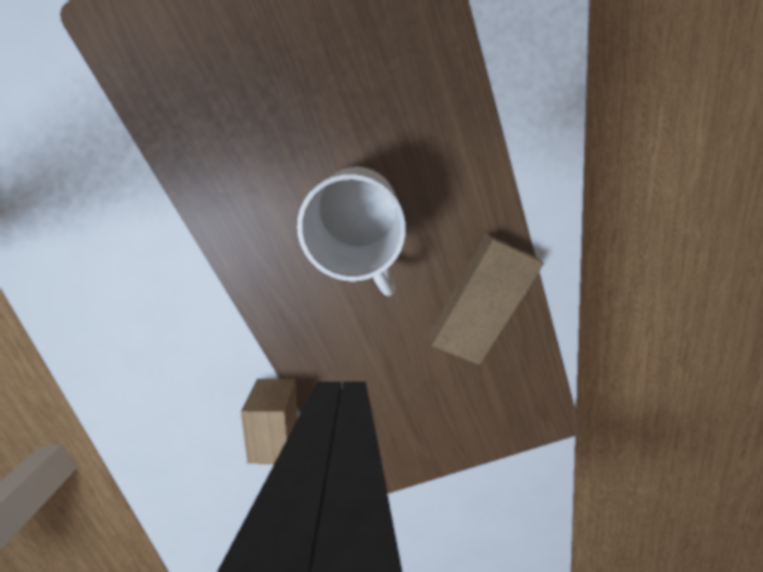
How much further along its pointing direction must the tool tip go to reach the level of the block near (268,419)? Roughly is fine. Estimated 238 mm.
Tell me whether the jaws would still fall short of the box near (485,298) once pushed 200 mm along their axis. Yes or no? Yes
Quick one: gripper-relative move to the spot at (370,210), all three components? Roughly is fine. Roughly 2 mm right, 15 mm up and 291 mm forward.
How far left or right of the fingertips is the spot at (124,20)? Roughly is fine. Just about 213 mm left.
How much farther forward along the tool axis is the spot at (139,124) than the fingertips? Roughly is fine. Around 291 mm to go.
